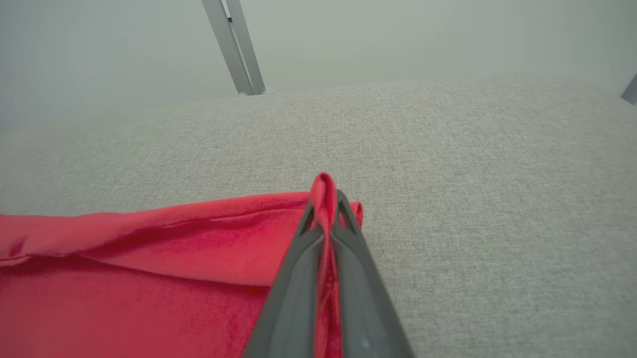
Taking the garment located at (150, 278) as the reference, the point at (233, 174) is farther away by 6.5 cm.
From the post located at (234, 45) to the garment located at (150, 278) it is 57.6 cm.
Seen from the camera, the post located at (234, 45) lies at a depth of 57.4 cm.
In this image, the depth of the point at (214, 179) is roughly 21.1 cm.
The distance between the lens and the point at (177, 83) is 64.7 cm.
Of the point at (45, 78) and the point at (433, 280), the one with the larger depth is the point at (45, 78).
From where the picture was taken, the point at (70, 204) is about 21.3 cm away.
